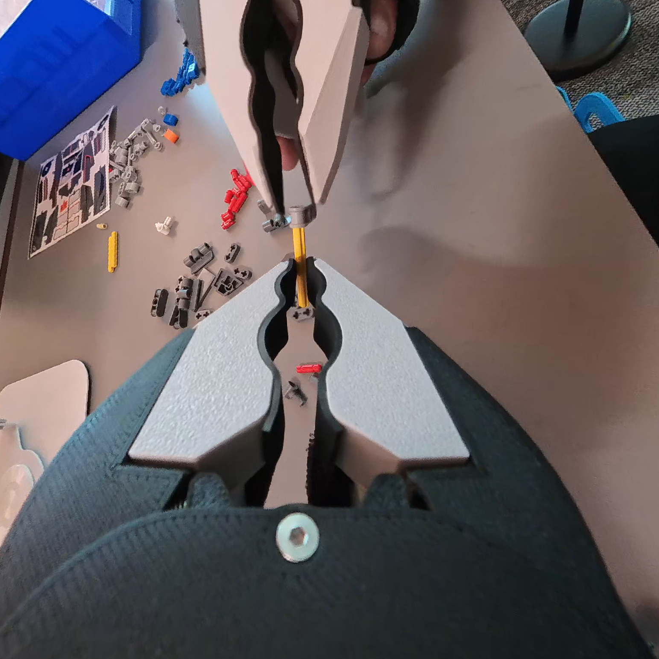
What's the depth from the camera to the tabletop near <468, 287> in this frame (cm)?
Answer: 18.1 centimetres
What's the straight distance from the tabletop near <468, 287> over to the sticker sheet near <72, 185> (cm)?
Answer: 45.7 centimetres
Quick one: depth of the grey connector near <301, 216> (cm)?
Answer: 13.2 centimetres
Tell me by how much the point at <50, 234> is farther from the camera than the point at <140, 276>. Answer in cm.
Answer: 8.6 centimetres
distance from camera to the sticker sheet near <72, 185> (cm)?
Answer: 37.8 centimetres
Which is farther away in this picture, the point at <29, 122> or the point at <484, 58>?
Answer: The point at <29, 122>
